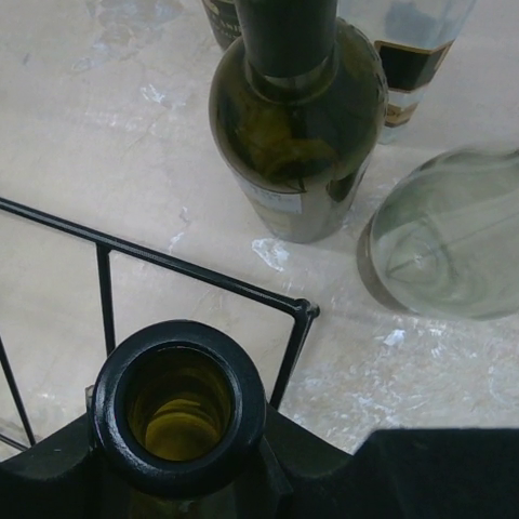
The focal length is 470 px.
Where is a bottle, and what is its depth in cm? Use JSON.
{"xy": [297, 89], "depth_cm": 15.2}
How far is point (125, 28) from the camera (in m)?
0.426
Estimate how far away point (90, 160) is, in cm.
42.5
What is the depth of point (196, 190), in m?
0.398
